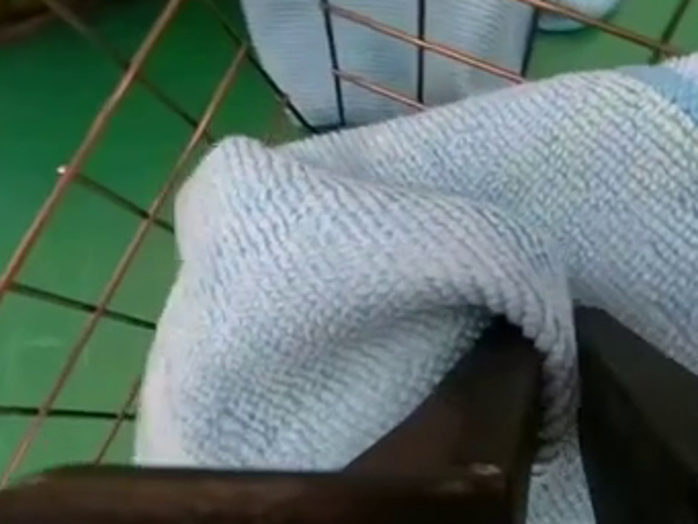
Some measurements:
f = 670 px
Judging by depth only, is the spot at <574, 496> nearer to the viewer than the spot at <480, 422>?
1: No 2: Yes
1
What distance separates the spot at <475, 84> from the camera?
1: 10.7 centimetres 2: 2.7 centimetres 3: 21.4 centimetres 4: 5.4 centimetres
3
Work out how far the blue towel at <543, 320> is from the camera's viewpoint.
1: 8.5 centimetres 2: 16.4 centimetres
1
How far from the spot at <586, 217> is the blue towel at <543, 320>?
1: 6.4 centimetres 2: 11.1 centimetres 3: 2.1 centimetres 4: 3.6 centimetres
3
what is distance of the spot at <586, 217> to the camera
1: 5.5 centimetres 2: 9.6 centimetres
2
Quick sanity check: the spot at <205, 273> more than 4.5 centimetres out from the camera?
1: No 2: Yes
2
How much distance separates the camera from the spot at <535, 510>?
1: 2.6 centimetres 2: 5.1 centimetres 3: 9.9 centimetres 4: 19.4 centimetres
3
